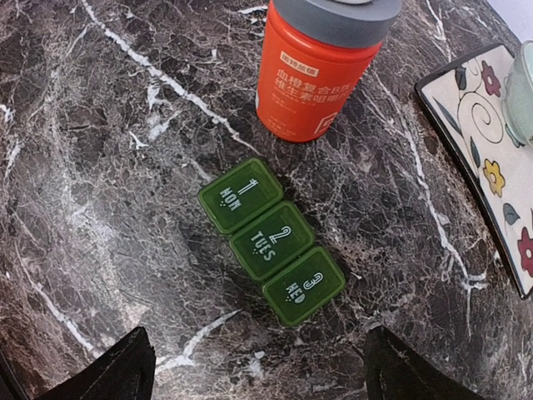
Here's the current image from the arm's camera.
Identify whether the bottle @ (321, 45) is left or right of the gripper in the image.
right

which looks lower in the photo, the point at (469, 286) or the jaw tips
the jaw tips

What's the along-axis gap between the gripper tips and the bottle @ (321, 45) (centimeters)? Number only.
4.9

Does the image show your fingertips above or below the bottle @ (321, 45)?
below

